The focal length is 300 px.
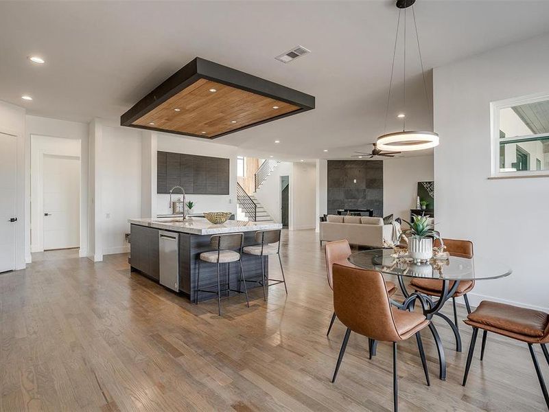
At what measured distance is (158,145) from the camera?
769 centimetres

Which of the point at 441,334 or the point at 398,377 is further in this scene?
the point at 441,334

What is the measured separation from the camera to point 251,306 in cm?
356

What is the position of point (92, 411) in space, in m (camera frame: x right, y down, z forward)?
(-1.07, 1.21, 1.80)

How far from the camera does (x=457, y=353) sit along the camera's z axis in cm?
238

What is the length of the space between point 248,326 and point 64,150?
7.19 m

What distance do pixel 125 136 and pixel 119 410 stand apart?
6645mm

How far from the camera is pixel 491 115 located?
3.23 meters

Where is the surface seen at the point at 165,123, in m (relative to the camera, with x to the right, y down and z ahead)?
(-1.84, -1.39, 5.15)

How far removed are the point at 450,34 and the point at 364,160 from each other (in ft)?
29.2

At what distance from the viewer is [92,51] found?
3.38m

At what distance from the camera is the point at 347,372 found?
2149 mm

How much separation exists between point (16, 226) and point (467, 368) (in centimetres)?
692

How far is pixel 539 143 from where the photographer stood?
3.04 m

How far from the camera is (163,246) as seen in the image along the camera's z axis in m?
4.22

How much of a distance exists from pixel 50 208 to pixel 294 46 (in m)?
7.56

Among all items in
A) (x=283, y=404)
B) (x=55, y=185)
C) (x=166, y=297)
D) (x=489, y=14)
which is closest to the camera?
(x=283, y=404)

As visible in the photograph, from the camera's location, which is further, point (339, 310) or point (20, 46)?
point (20, 46)

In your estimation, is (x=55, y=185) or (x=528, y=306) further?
(x=55, y=185)

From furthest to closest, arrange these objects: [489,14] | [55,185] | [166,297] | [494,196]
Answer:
1. [55,185]
2. [166,297]
3. [494,196]
4. [489,14]

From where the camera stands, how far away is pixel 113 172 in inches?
278

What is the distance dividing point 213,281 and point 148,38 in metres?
2.84

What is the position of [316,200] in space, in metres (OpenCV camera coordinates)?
(1.83, -0.25, 12.98)
